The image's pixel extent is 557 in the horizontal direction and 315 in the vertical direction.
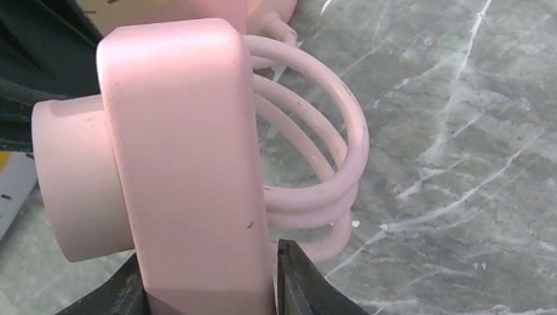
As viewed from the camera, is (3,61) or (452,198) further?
(452,198)

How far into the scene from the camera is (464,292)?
0.21 m

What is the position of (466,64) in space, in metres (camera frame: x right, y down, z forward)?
(0.084, -0.041, 0.243)

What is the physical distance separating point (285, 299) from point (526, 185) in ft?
0.48

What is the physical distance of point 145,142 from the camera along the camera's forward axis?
0.306 ft

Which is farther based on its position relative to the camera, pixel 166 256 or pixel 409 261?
pixel 409 261

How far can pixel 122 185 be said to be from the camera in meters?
0.10

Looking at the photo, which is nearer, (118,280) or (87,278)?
(118,280)

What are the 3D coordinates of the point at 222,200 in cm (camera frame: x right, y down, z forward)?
(-1.1, 0.8, 9.8)

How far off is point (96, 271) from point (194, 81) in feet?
0.74

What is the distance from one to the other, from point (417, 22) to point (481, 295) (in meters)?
0.13

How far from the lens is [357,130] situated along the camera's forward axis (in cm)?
17.7

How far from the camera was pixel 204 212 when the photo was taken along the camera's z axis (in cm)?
9.9

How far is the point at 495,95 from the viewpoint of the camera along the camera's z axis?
9.20 inches

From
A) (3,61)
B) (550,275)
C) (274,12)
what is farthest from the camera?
(274,12)

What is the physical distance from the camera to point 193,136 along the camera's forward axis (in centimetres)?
9.3

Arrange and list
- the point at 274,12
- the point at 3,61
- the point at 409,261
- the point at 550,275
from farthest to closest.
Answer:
1. the point at 274,12
2. the point at 409,261
3. the point at 550,275
4. the point at 3,61

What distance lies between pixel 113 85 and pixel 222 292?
4.6 centimetres

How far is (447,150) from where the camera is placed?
0.23 m

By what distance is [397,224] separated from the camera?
0.757 ft

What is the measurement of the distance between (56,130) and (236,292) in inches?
1.94

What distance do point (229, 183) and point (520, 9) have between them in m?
0.20

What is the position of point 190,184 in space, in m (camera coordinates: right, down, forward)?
(-0.016, 0.005, 0.097)
